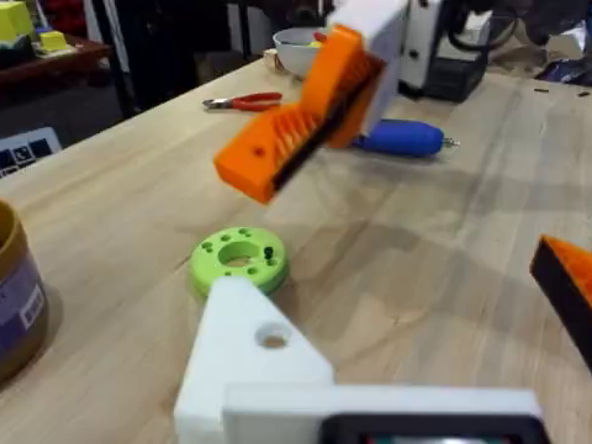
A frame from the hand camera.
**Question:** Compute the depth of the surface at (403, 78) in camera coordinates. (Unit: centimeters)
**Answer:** approx. 34.0 centimeters

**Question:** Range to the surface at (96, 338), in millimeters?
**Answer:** approx. 376 millimeters

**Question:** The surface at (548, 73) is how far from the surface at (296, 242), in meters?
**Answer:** approx. 1.333 meters

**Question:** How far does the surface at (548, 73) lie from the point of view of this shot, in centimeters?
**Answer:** approx. 139.7 centimeters

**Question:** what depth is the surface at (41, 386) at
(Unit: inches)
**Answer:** approx. 13.5 inches

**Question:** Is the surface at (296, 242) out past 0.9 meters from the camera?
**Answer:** no

